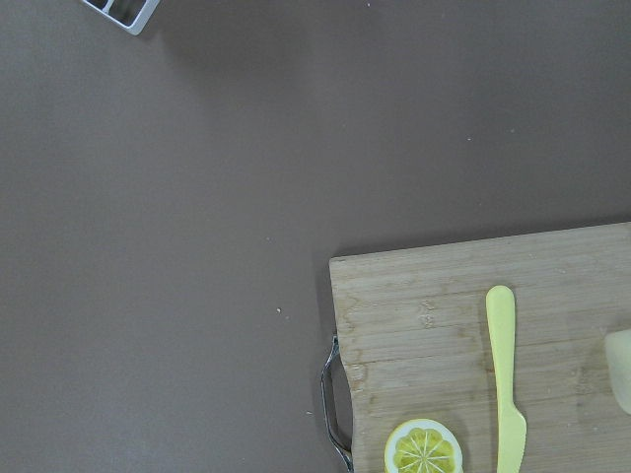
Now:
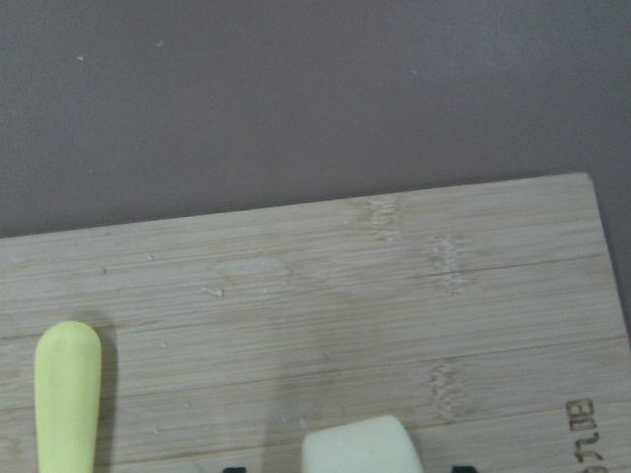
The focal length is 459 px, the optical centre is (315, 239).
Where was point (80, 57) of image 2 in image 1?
[469, 139]
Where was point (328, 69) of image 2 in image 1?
[607, 146]
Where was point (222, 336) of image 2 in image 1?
[564, 291]
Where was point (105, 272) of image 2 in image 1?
[508, 261]
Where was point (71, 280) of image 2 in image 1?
[492, 265]
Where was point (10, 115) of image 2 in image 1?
[435, 173]
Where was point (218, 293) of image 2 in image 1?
[563, 271]
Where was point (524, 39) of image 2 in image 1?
out of view
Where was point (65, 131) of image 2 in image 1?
[466, 182]
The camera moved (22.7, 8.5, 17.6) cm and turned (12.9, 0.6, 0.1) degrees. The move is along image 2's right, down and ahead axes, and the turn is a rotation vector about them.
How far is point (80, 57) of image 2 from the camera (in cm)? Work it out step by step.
Match in image 1: (469, 139)
Lens distortion: small
Corrected for the turn = (469, 139) rotated by (-12.9, -0.6, -0.1) degrees = (460, 244)
Disparity in x = 460 - 80 = 380 px
Pixels from centre = 460 - 315 = 145 px
Depth = (focal length * move right - pixels from centre * move ahead) / disparity = (459 * 22.7 - 145 * 17.6) / 380 = (10419.3 - 2552) / 380 = 7867.3 / 380 = 20.7 cm
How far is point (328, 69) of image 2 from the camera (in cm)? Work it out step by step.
Match in image 1: (607, 146)
Lens distortion: small
Corrected for the turn = (607, 146) rotated by (-12.9, -0.6, -0.1) degrees = (595, 250)
Disparity in x = 595 - 328 = 267 px
Pixels from centre = 595 - 315 = 280 px
Depth = (focal length * move right - pixels from centre * move ahead) / disparity = (459 * 22.7 - 280 * 17.6) / 267 = (10419.3 - 4928) / 267 = 5491.3 / 267 = 20.6 cm
